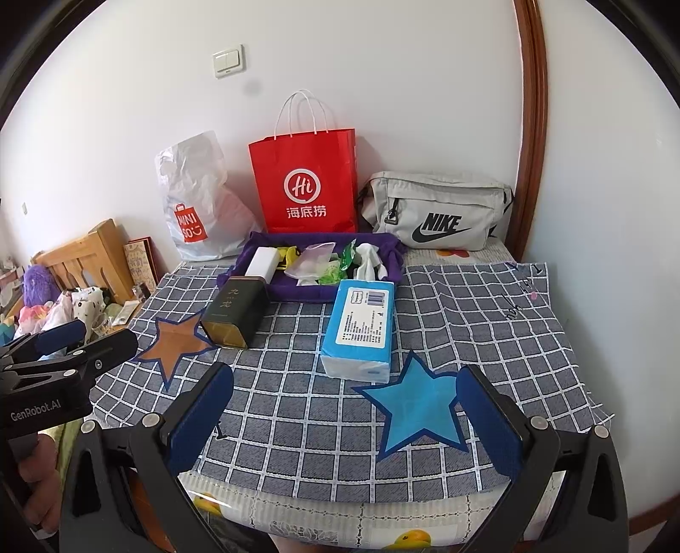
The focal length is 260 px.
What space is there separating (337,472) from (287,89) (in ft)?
2.521

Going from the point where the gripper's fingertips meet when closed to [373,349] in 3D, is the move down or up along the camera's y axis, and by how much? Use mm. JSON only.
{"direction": "down", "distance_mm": 38}

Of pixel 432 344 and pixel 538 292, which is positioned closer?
pixel 432 344

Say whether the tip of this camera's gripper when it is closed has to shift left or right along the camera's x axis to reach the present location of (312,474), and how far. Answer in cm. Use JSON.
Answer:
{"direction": "left", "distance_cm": 4.0}

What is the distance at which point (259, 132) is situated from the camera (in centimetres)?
57.4

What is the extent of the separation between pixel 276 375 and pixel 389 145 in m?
0.588

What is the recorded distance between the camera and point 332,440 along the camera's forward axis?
284 mm

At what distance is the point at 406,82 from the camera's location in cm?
48.3

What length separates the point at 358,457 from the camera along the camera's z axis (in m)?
0.263

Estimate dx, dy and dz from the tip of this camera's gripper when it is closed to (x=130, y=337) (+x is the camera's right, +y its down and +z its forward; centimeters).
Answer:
(-13.3, -0.7, -1.1)

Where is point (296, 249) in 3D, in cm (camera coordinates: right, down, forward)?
(-11.0, -9.0, 57.4)

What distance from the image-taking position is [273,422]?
30.2 cm

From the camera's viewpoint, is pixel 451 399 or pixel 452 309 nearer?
pixel 451 399

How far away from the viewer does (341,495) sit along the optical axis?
224mm

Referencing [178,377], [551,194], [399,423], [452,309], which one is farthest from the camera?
[551,194]

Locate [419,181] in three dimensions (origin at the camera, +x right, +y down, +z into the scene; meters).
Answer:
(0.165, -0.243, 0.533)

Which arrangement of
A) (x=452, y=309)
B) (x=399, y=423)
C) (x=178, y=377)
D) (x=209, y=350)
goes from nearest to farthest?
(x=399, y=423), (x=178, y=377), (x=209, y=350), (x=452, y=309)

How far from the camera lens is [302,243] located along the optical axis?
624 millimetres

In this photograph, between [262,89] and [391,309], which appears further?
[262,89]

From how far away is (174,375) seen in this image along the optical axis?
1.159 feet

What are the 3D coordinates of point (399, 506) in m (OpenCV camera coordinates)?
(0.059, 0.240, 0.212)

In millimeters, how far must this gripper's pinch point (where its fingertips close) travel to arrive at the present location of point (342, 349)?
201

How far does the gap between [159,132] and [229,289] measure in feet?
2.049

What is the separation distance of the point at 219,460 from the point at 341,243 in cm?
50.8

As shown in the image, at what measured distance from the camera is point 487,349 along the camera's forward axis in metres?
0.367

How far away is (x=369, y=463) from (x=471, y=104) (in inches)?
30.69

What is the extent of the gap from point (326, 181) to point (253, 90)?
0.338 meters
